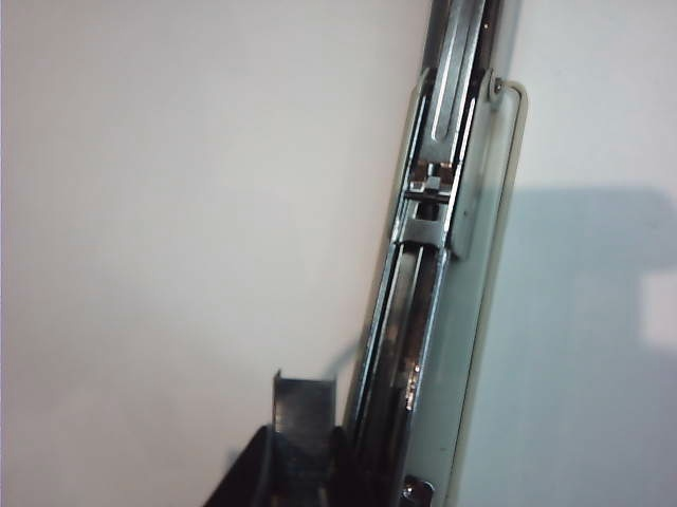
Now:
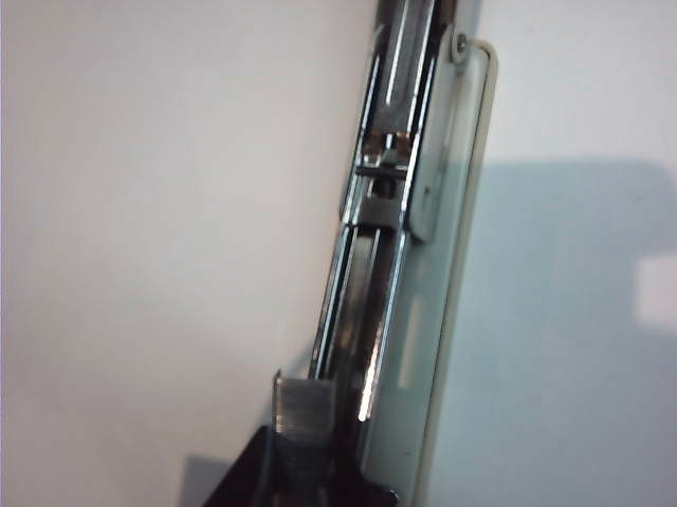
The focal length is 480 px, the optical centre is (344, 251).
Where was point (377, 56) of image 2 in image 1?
[423, 96]
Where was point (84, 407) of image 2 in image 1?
[141, 401]
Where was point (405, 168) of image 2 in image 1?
[448, 194]
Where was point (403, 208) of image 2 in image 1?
[446, 229]
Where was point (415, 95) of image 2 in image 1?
[457, 131]
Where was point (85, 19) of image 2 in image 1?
[149, 50]
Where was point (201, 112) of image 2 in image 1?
[256, 137]
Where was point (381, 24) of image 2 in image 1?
[427, 67]
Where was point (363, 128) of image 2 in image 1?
[410, 158]
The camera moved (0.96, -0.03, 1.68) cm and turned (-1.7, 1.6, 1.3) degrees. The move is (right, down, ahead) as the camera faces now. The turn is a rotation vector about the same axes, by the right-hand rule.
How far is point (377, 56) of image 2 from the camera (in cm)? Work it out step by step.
Match in image 1: (423, 96)
Lens distortion: small
With the camera's turn undone = (423, 96) rotated by (1.7, -1.6, -1.3) degrees = (406, 79)
Parallax in x = 406 - 377 = 29 px
Pixels from centre = 406 - 344 = 62 px
Depth = (focal length * move right - pixels from centre * move ahead) / parallax = (480 * 0.96 - 62 * 1.68) / 29 = (460.8 - 104.16) / 29 = 356.64 / 29 = 12.3 cm
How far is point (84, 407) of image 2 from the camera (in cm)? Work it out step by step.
Match in image 1: (141, 401)
Lens distortion: small
With the camera's turn undone = (141, 401) rotated by (1.7, -1.6, -1.3) degrees = (130, 392)
Parallax in x = 130 - 84 = 46 px
Pixels from centre = 130 - 344 = -214 px
Depth = (focal length * move right - pixels from centre * move ahead) / parallax = (480 * 0.96 - (-214) * 1.68) / 46 = (460.8 - (-359.52)) / 46 = 820.32 / 46 = 17.8 cm
